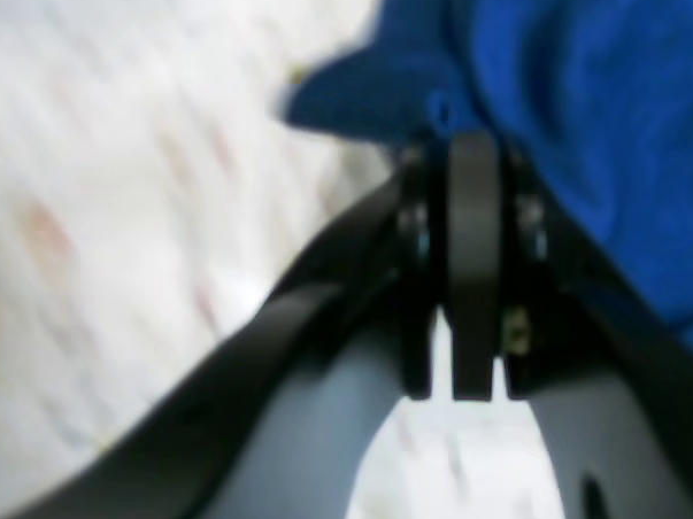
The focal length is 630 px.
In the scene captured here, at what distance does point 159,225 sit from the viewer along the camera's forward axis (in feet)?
0.897

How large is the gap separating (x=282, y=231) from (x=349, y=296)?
18.3 cm

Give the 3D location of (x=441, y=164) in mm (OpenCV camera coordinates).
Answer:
(17, -17, 110)

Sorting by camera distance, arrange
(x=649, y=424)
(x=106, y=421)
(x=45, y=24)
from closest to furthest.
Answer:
(x=649, y=424) < (x=106, y=421) < (x=45, y=24)

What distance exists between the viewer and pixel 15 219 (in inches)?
11.15

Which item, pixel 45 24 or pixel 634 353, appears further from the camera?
pixel 45 24

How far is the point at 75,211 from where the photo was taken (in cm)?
28.0

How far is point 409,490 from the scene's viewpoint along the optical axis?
0.773 feet

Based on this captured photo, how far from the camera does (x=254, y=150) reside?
0.275 m

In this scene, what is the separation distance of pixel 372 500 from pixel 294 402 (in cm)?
18.1

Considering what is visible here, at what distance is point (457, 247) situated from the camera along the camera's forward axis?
9.6 cm

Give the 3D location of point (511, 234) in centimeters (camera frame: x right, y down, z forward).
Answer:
(2.6, -0.4, 9.6)

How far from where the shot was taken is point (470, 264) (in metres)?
0.096

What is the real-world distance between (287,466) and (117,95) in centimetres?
25.7

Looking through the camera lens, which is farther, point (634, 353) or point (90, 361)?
point (90, 361)

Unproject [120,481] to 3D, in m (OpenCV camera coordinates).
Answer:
(-0.019, 0.019, 0.060)

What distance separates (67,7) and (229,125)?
103mm

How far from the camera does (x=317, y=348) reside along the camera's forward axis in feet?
0.251

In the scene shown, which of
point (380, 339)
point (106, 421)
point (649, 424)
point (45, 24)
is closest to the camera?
point (649, 424)

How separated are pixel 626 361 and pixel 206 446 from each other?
4.4 cm

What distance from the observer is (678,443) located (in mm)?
55

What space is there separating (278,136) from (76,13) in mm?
118
